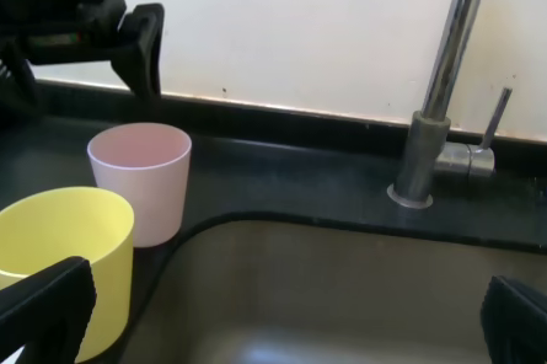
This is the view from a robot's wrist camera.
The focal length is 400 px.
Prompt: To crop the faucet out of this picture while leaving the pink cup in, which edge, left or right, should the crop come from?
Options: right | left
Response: right

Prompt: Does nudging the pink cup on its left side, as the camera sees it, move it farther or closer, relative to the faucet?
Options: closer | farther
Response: closer

